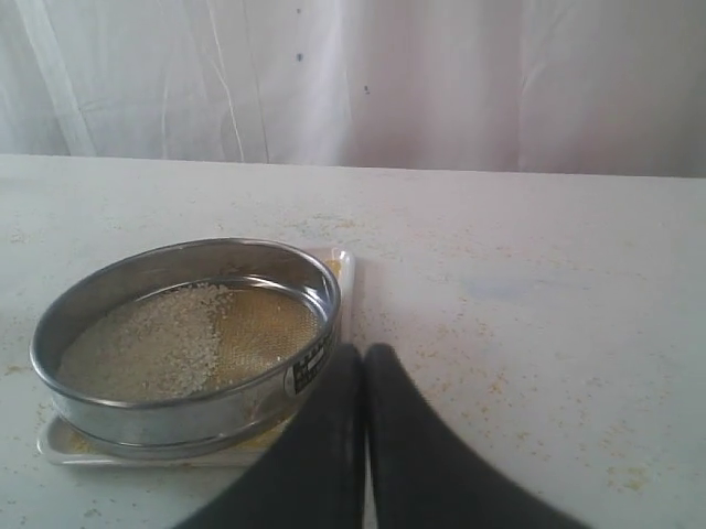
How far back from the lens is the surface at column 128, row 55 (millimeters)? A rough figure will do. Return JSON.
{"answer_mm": 871}

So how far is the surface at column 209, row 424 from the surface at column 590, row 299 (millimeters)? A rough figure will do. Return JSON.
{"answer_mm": 321}

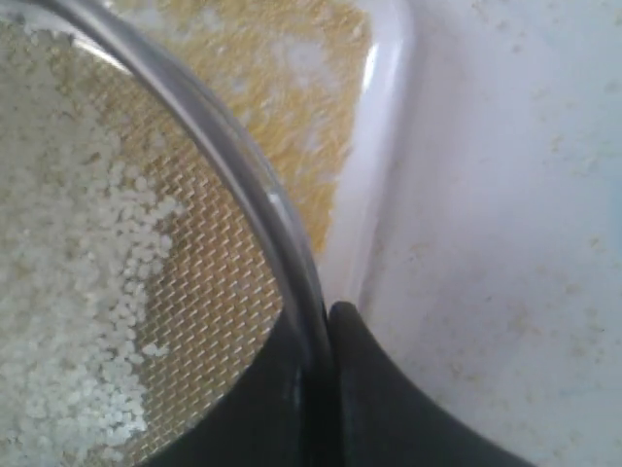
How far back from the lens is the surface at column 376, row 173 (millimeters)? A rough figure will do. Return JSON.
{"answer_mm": 181}

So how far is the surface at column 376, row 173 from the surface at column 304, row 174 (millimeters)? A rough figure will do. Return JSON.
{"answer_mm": 27}

